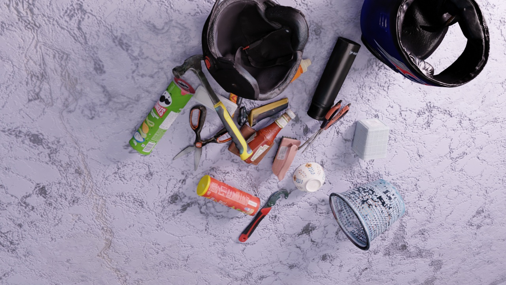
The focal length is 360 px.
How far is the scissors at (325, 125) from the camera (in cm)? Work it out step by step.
Edges: (301, 152), (350, 103)
Physical size across the view ~ 21.5 cm
Size in the image = sqrt((350 - 301)**2 + (152 - 103)**2) = 69 px
Distance from the camera = focal length * physical size / size in the image = 360 * 21.5 / 69 = 112.2 cm
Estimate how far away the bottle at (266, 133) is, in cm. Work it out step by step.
Edges: (288, 109), (246, 162)
Physical size across the view ~ 20.7 cm
Size in the image = sqrt((288 - 246)**2 + (162 - 109)**2) = 68 px
Distance from the camera = focal length * physical size / size in the image = 360 * 20.7 / 68 = 109.6 cm
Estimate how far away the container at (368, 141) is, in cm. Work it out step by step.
Edges: (370, 118), (370, 159)
Physical size across the view ~ 13.5 cm
Size in the image = 159 - 118 = 41 px
Distance from the camera = focal length * physical size / size in the image = 360 * 13.5 / 41 = 118.5 cm
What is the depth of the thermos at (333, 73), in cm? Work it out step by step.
Edges: (350, 40), (315, 119)
Physical size across the view ~ 25.7 cm
Size in the image = sqrt((350 - 315)**2 + (119 - 40)**2) = 86 px
Distance from the camera = focal length * physical size / size in the image = 360 * 25.7 / 86 = 107.6 cm
